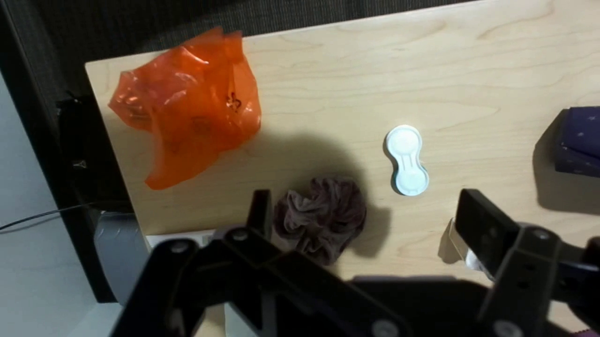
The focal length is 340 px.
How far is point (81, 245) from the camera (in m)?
1.219
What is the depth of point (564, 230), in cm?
33.4
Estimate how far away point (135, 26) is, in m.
1.028
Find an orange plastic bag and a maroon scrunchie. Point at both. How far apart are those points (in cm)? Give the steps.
Orange plastic bag: pixel (197, 107), depth ≈ 29.4 cm
Maroon scrunchie: pixel (323, 217), depth ≈ 31.1 cm
Difference in the image plane ≈ 14.6 cm
Depth difference = 31.1 - 29.4 = 1.7 cm
Total distance = sqrt(difference in the image plane^2 + depth difference^2) = sqrt(14.6^2 + 1.7^2) = 14.7 cm
